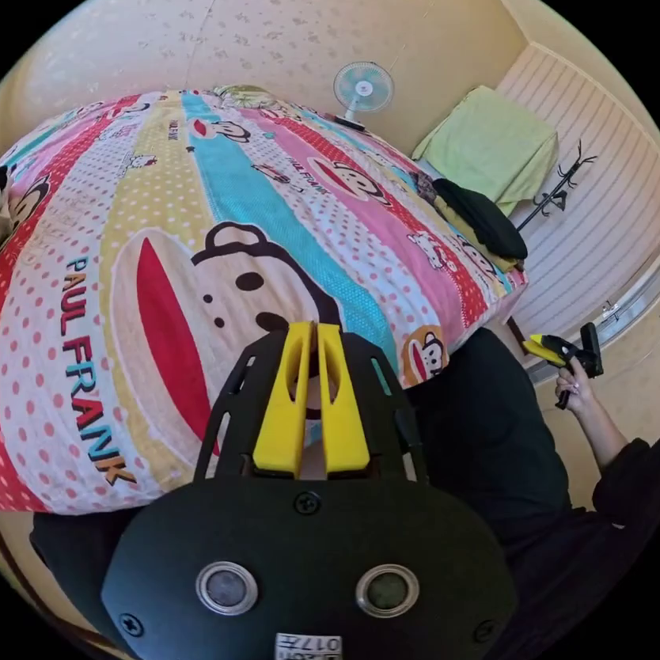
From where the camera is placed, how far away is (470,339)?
413 mm

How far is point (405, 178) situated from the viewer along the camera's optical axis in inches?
29.87

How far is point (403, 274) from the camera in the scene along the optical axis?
0.294 m

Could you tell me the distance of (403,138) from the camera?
1596 mm

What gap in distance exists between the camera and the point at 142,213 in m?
0.181

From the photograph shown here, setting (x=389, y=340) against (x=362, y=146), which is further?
(x=362, y=146)

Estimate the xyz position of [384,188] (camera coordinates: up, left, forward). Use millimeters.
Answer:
(394, -156, 548)

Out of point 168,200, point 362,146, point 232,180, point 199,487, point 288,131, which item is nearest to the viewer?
point 199,487

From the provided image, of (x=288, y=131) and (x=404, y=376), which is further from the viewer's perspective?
(x=288, y=131)

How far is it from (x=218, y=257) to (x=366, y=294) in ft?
0.517

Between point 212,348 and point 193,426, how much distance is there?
0.190 ft

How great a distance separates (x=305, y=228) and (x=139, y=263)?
8.32 inches

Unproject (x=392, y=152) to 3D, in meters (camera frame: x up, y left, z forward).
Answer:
(1.009, -0.373, 1.017)

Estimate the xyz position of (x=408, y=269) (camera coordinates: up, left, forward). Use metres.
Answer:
(0.089, -0.117, 0.315)

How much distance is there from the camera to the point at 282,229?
264 mm

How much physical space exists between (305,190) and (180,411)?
0.401 metres

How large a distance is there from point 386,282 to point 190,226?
0.793ft

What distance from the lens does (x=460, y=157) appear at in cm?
149.5

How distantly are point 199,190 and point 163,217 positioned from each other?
8.3cm

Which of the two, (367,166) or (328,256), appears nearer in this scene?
(328,256)

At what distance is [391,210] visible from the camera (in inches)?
18.06

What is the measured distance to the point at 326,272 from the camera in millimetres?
243

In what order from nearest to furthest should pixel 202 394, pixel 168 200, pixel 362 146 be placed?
pixel 202 394 → pixel 168 200 → pixel 362 146
